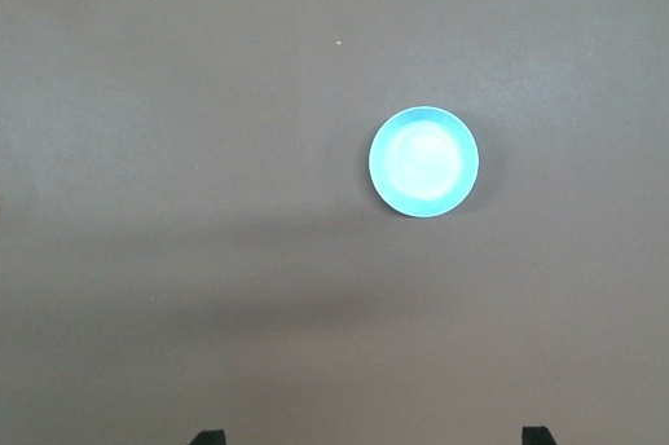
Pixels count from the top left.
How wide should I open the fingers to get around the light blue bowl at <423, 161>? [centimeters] 12.3
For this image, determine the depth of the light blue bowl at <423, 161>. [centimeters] 58.3
